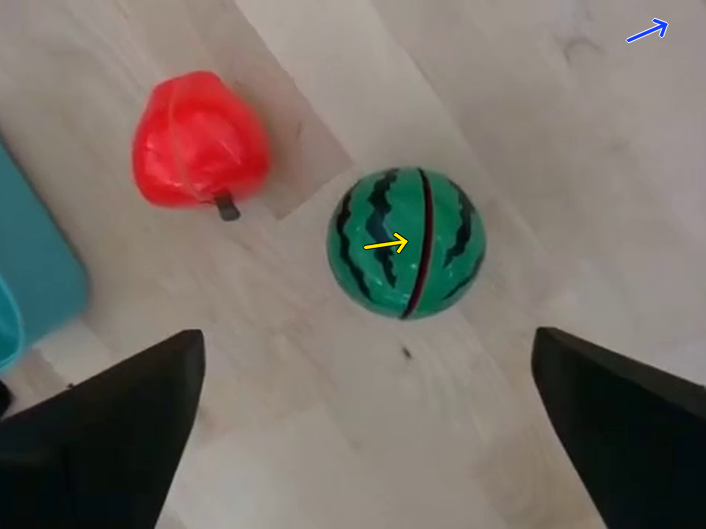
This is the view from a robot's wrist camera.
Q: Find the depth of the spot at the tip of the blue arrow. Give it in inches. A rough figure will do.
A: 7in.
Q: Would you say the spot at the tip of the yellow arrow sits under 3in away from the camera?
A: Nope.
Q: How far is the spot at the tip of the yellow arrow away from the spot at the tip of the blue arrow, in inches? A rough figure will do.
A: 5in.
